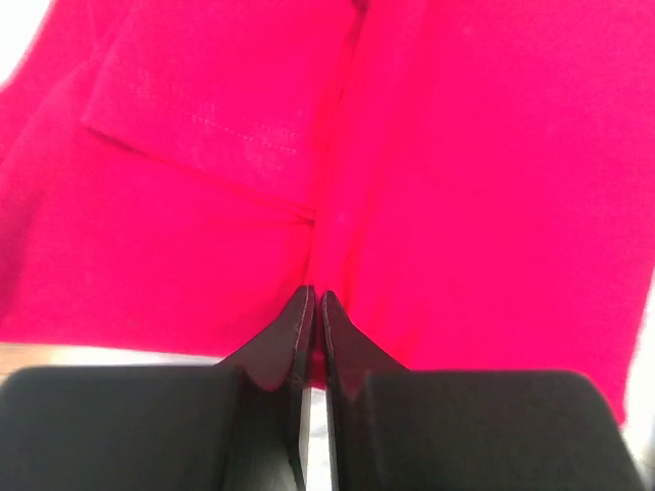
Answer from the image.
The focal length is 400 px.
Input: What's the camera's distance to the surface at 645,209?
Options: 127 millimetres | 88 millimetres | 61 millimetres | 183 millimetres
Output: 183 millimetres
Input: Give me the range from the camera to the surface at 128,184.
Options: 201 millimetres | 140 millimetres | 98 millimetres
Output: 140 millimetres
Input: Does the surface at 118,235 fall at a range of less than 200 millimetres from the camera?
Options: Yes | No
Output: Yes
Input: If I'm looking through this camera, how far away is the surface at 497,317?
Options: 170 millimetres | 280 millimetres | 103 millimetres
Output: 170 millimetres
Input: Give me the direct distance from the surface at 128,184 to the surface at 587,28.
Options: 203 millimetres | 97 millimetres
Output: 203 millimetres
